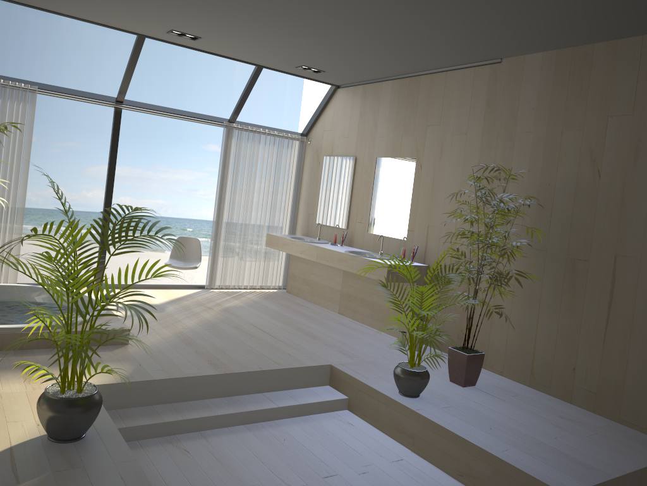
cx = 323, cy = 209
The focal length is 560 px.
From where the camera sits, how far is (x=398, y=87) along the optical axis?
20.3ft

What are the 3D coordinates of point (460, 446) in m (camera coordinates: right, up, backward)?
(0.83, -1.42, -3.36)

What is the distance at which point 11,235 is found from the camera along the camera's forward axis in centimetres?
570

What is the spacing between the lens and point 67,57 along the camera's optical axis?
1525cm

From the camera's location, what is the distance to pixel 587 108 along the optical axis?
14.2 feet

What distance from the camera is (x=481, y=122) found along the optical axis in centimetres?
518

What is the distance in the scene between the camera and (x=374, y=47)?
17.0 feet

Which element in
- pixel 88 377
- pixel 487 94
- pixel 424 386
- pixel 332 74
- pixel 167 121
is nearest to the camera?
pixel 88 377

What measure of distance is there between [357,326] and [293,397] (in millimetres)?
1909

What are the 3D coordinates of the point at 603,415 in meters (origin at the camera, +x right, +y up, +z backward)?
(2.01, -1.48, -4.03)

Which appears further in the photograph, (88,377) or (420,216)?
(420,216)

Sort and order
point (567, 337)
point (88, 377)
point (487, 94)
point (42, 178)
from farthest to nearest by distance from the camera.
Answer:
point (42, 178)
point (487, 94)
point (567, 337)
point (88, 377)

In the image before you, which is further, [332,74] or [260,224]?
[260,224]

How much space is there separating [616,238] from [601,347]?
80cm

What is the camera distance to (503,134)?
4.96 meters

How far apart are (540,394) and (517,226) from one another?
53.3 inches

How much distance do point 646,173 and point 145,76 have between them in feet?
48.6

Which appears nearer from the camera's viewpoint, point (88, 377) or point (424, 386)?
point (88, 377)

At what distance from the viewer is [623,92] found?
4.11 metres

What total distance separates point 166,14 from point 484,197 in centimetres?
314

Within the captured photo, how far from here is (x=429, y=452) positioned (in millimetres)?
3563

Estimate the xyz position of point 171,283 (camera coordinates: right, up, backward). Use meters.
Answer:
(-4.59, -2.22, -16.89)

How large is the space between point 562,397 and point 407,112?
10.4 ft
